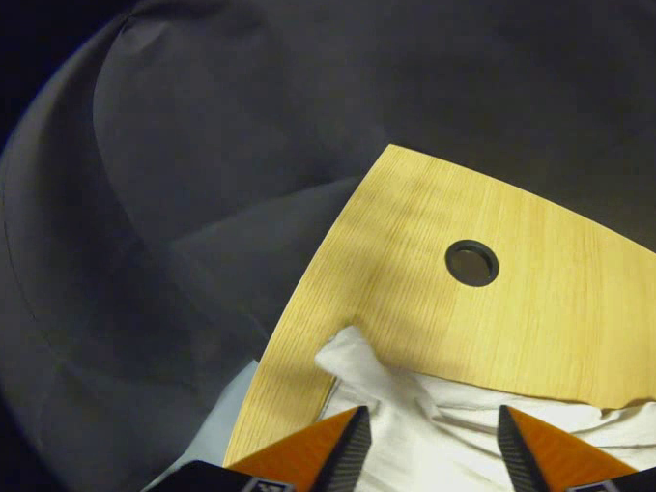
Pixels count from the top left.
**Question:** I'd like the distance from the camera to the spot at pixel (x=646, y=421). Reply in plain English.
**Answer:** Its depth is about 5.2 inches.

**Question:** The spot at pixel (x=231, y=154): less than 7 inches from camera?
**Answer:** No.

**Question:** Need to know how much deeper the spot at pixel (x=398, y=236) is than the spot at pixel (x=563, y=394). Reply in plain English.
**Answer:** Approximately 5.1 inches.

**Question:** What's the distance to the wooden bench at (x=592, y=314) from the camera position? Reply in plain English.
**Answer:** The wooden bench at (x=592, y=314) sits about 9.4 inches away.

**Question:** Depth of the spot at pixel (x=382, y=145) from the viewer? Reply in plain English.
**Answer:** 15.4 inches, roughly.

